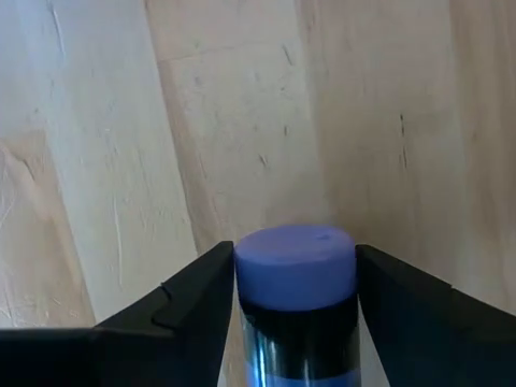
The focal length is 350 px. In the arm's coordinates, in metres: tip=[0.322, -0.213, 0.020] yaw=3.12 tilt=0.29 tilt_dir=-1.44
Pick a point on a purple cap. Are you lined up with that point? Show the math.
Purple cap: pixel (294, 263)
Going straight down, the gripper lands at: (295, 257)
Gap right in the image: about -0.001 m
Gap up in the image: about 0.004 m
Image right, in the arm's axes = (cos(yaw), sin(yaw)) = (cos(3.12), sin(3.12)) = (-1.000, 0.022)
Image up, in the arm's axes = (-sin(yaw), cos(yaw)) = (-0.022, -1.000)
Move = gap right * image right + gap up * image up = -0.001 * (-1.000, 0.022) + 0.004 * (-0.022, -1.000) = (0.001, -0.004) m
Goal = tip + move = (0.322, -0.213) + (0.001, -0.004) = (0.323, -0.217) m
Length of the move = sqrt(0.001^2 + (-0.004)^2) = 0.004 m
Lined up (within 0.02 m)? 0.004 < 0.02, so yes
